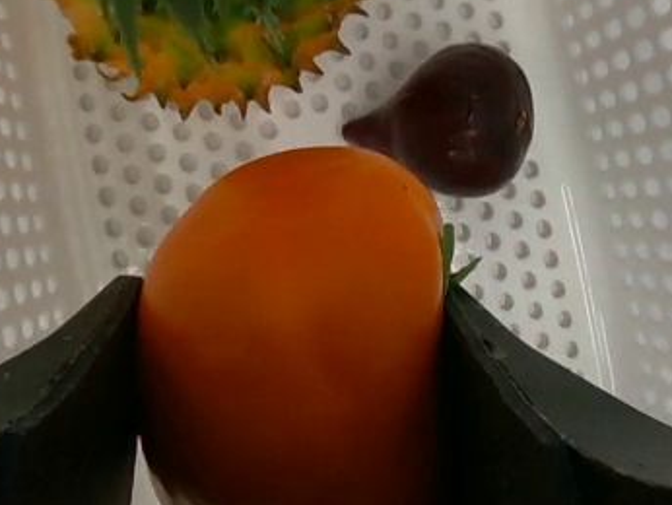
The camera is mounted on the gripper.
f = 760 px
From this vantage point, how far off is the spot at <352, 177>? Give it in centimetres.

12.5 centimetres

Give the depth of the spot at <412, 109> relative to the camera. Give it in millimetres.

250 millimetres

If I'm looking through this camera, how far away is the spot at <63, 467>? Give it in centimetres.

9.1 centimetres

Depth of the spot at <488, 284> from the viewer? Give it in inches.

11.6 inches

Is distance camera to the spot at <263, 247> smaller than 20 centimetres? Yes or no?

yes

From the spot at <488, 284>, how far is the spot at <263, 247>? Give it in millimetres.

193 millimetres

